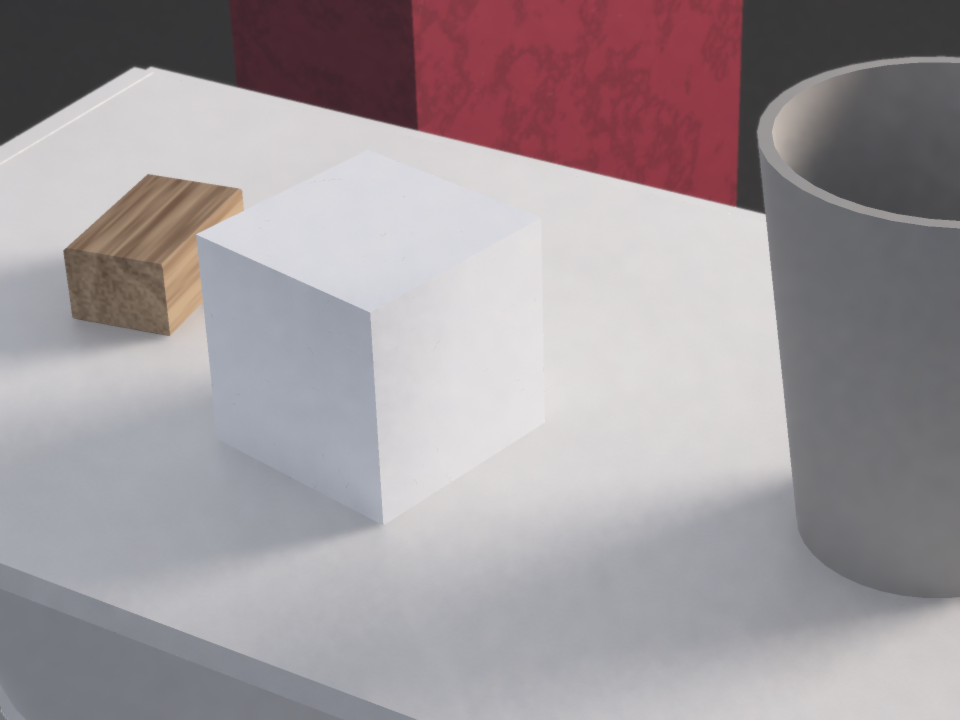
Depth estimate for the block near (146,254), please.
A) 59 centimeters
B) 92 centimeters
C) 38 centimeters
A
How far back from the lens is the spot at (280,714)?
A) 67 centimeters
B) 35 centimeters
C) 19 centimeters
A
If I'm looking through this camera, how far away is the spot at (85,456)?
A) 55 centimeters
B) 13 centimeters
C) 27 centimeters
A
